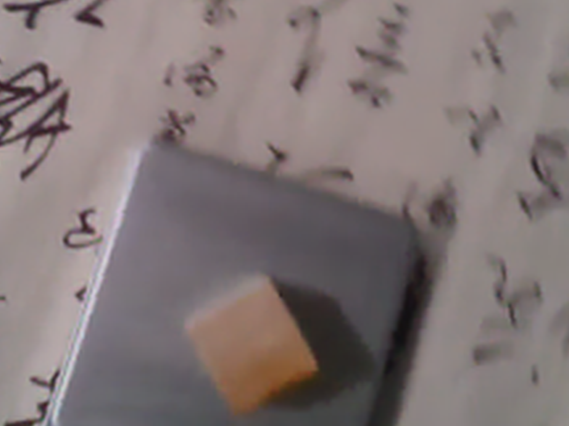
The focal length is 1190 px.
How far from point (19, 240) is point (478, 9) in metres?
0.182

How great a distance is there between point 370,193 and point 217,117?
60 mm

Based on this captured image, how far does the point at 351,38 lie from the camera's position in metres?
0.421

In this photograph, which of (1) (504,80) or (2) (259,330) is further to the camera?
(1) (504,80)

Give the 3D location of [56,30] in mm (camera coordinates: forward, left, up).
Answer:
(411, 80, 64)

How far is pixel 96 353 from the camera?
40.1cm

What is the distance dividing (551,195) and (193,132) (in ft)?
0.425

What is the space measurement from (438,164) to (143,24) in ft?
0.380

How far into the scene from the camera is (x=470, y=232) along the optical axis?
42.5 centimetres

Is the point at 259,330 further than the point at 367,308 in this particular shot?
No

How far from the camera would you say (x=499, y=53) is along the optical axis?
1.399 ft

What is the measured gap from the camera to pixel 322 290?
0.408 metres

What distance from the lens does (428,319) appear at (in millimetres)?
423

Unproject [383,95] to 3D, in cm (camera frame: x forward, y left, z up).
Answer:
(42.2, -3.5, 4.2)

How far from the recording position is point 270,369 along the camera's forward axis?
371 millimetres

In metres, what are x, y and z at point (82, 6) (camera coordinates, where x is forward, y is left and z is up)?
(0.412, 0.071, 0.073)

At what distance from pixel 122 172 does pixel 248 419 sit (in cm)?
9.5

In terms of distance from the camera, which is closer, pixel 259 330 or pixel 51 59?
pixel 259 330

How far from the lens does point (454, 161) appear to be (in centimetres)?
42.5

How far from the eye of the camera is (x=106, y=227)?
1.351 ft

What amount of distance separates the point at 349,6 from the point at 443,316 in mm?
115
